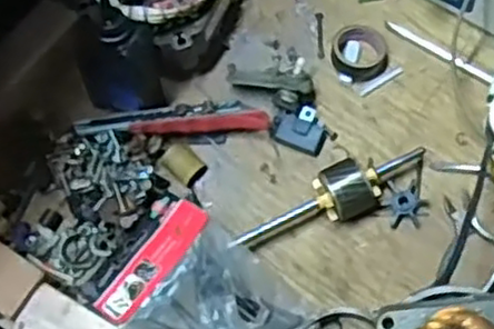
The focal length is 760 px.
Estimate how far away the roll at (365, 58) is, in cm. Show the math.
Edges: (330, 54), (388, 54)
Actual size ≈ 5.0 cm
Size in pixels = 388 - 330 = 58 px
Distance from the camera = focal length * actual size / size in pixels = 760 * 5.0 / 58 = 65.5 cm
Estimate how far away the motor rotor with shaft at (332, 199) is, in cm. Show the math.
Edges: (233, 243), (426, 152)
Actual size ≈ 16.8 cm
Size in pixels = sqrt((426 - 233)^2 + (243 - 152)^2) = 213 px
Distance from the camera = focal length * actual size / size in pixels = 760 * 16.8 / 213 = 59.9 cm
